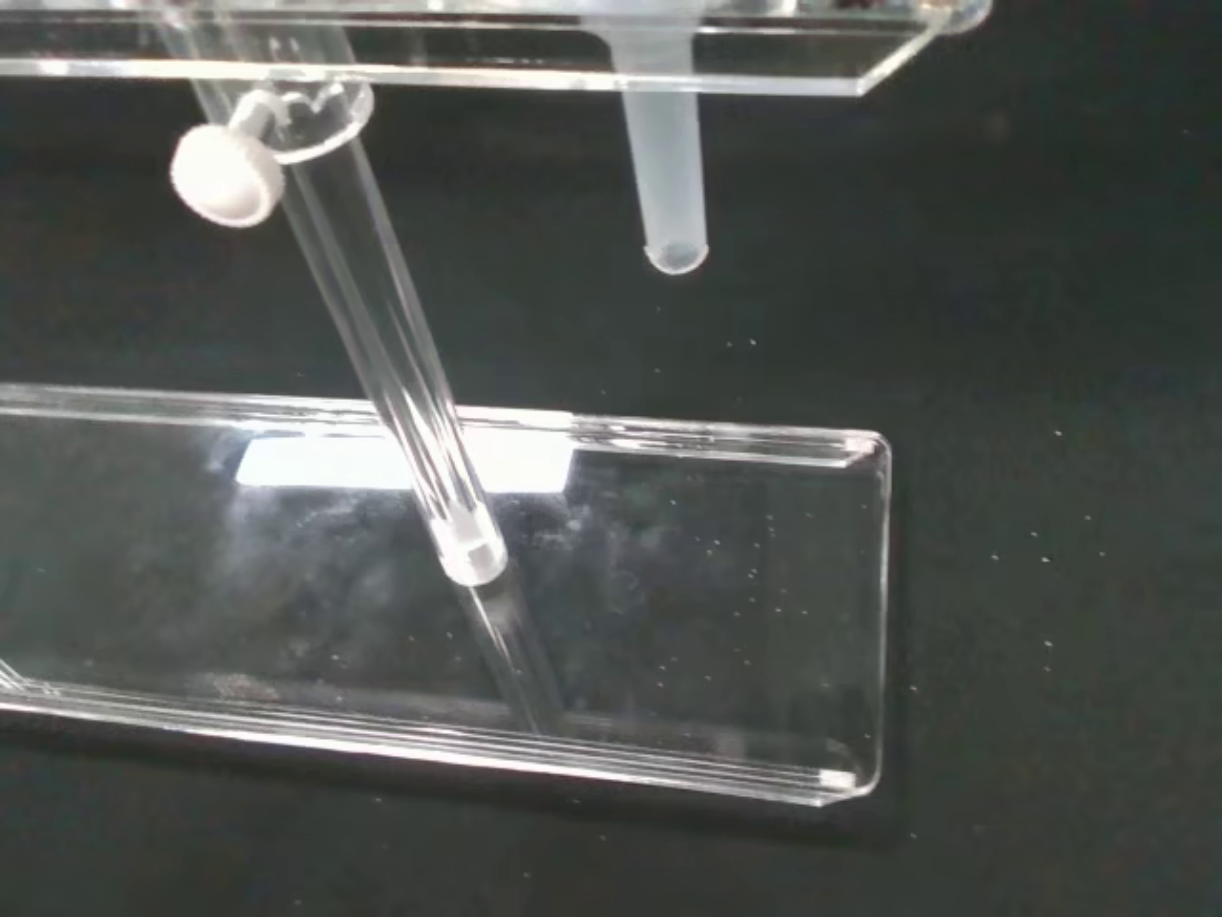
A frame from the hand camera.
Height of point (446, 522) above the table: 30 mm
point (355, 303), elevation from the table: 104 mm
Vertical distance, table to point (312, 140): 142 mm
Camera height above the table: 243 mm
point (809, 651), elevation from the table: 0 mm
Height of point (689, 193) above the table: 124 mm
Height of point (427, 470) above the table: 50 mm
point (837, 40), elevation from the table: 175 mm
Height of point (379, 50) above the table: 173 mm
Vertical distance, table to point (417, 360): 83 mm
